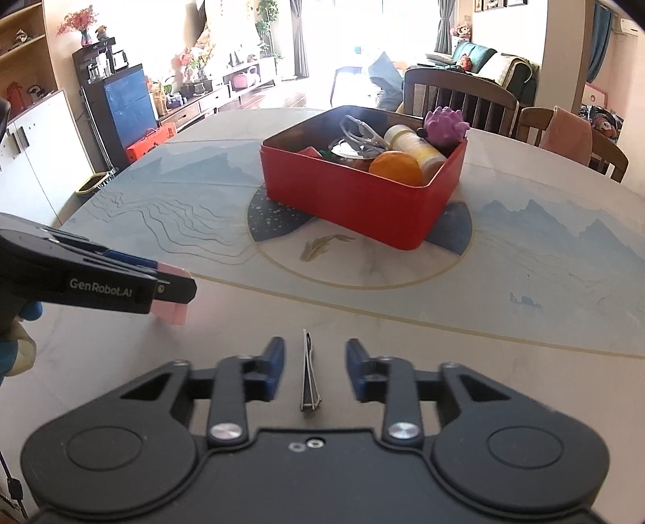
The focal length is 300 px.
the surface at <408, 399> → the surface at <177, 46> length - 3424 mm
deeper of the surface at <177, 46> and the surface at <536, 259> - the surface at <177, 46>
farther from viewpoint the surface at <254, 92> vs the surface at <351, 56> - the surface at <254, 92>
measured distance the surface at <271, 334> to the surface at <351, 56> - 3743 mm
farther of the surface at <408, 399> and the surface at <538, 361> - the surface at <538, 361>
